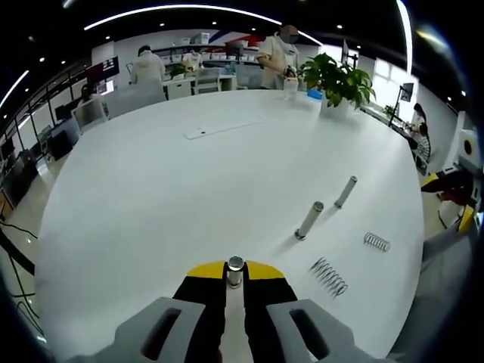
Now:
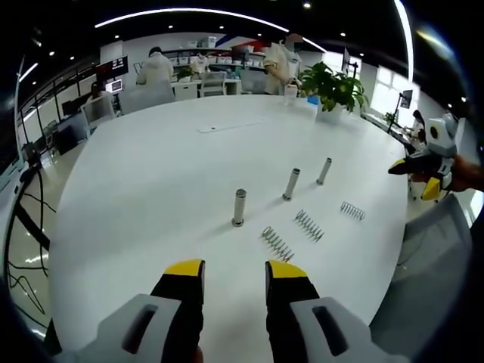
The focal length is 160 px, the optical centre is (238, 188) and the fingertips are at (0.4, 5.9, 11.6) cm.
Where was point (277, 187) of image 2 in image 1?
[284, 211]
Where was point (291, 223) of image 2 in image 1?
[306, 274]
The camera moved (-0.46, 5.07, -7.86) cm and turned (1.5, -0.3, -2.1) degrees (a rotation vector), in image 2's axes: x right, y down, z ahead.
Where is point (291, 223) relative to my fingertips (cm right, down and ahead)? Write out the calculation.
In image 1: (306, 274)
Lens distortion: too large to triangulate
Depth by eye ≈ 22.8 cm
Right of the camera ≈ 8.0 cm
Down from the camera ≈ 5.2 cm
From the fingertips = (right, down, depth) − fingertips = (8.0, 5.2, 22.8) − (0.4, 5.9, 11.6) = (7.6, -0.7, 11.2) cm
Between the fingers? no
